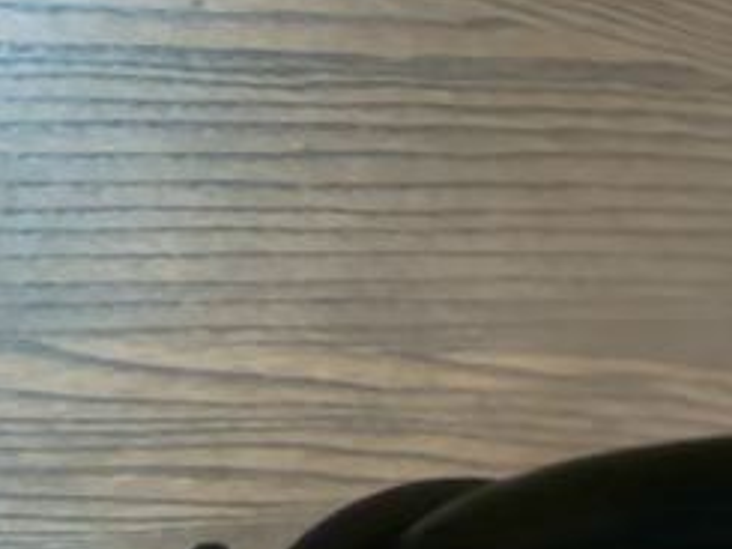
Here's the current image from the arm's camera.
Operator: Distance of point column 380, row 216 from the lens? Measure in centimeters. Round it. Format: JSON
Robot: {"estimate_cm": 32}
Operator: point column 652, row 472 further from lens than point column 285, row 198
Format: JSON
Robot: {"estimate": false}
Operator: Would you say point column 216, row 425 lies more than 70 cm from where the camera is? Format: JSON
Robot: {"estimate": false}
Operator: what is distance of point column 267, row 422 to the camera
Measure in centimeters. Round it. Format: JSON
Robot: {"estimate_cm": 31}
